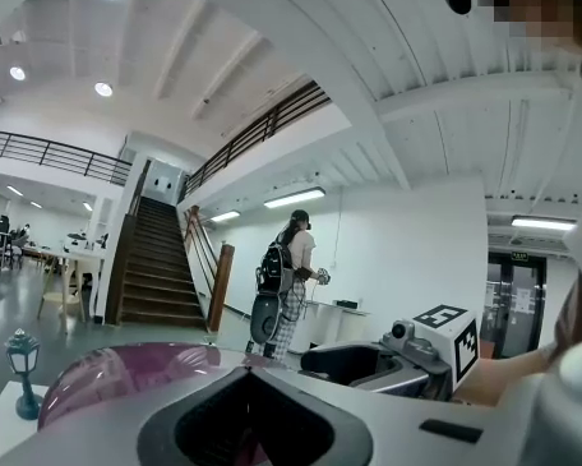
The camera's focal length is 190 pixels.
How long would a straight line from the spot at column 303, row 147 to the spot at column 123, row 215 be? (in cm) about 214.0 cm
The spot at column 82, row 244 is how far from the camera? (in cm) about 303.0 cm
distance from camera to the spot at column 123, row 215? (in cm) about 163.7 cm
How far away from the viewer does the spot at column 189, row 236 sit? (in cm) about 398.1 cm
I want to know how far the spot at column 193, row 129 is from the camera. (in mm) about 6109 mm
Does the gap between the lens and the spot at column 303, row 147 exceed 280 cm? no
